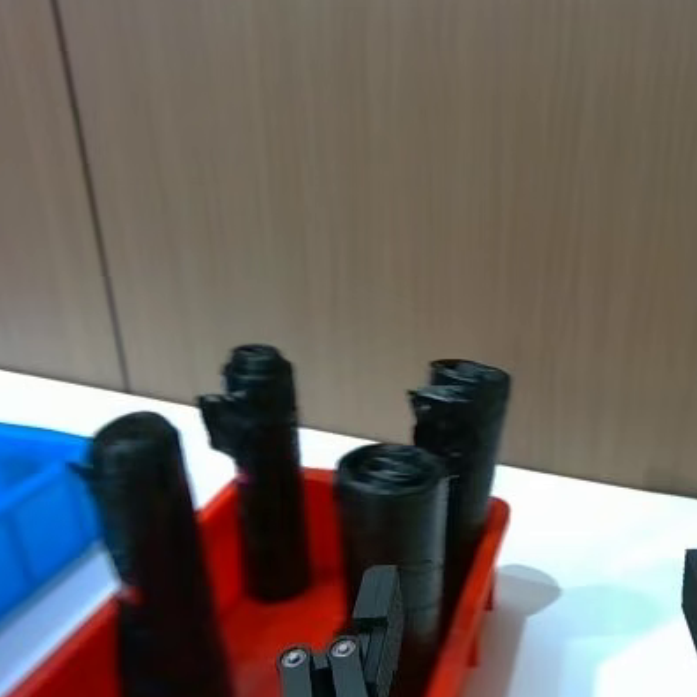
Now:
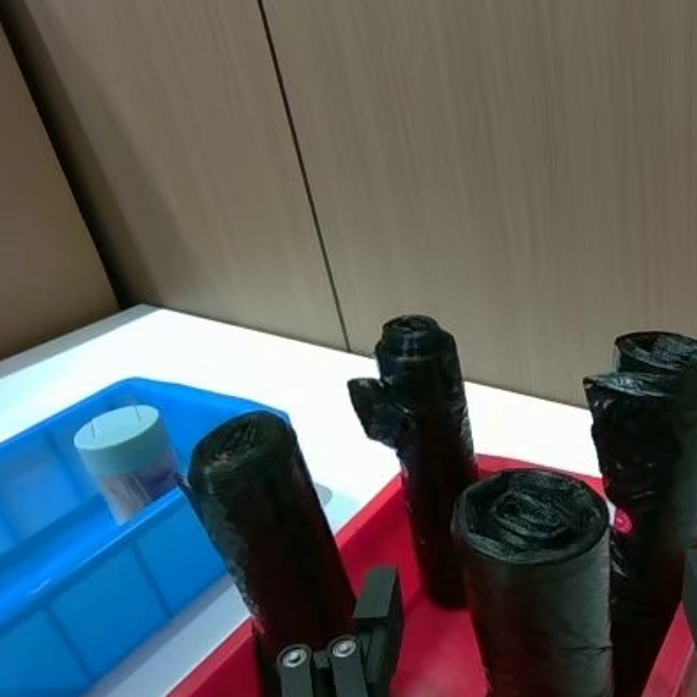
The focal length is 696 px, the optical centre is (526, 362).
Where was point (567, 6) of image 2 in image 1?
[376, 106]
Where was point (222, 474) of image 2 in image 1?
[122, 458]
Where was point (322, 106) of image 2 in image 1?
[125, 154]
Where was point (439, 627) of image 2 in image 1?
[262, 620]
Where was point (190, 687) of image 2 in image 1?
[55, 664]
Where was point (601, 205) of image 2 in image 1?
[396, 265]
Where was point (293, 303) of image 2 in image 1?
[63, 344]
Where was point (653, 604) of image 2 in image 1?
[455, 566]
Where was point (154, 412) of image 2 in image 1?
out of view
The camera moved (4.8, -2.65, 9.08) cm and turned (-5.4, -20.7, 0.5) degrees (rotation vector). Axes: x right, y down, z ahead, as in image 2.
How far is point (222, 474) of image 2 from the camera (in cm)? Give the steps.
Same point in image 1: (122, 458)
Lens distortion: small
Corrected for the turn = (122, 458) rotated by (5.4, 20.7, -0.5) degrees = (413, 386)
Disparity in x = 413 - 222 = 191 px
Pixels from centre = 413 - 526 = -113 px
Depth = (focal length * move right - pixels from centre * move ahead) / disparity = (696 * 4.8 - (-113) * 9.08) / 191 = (3340.8 - (-1026.04)) / 191 = 4366.84 / 191 = 22.9 cm
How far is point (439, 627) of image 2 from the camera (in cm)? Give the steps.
Same point in image 1: (262, 620)
Lens distortion: small
Corrected for the turn = (262, 620) rotated by (5.4, 20.7, -0.5) degrees = (531, 534)
Disparity in y = 534 - 627 = -93 px
Pixels from centre = 534 - 362 = 172 px
Depth = (focal length * move down - pixels from centre * move ahead) / disparity = (696 * (-2.65) - 172 * 9.08) / (-93) = (-1844.4 - 1561.76) / (-93) = -3406.16 / (-93) = 36.6 cm
